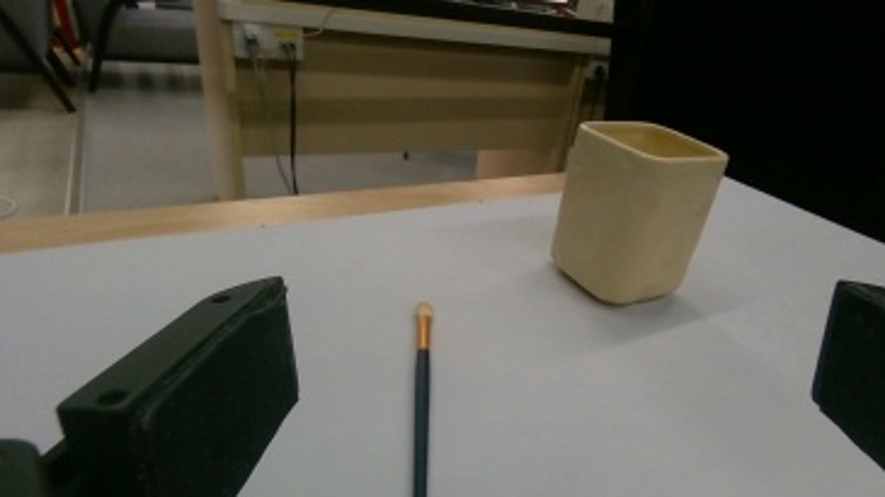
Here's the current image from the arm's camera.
- If the image were cropped to keep only x >= width / 2, would the cup be cut out? Format: JSON
- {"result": "no"}
- Compared with the spot now at the image centre, does the cup slip out of the picture earlier or later when the camera turns left? Format: JSON
- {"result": "earlier"}
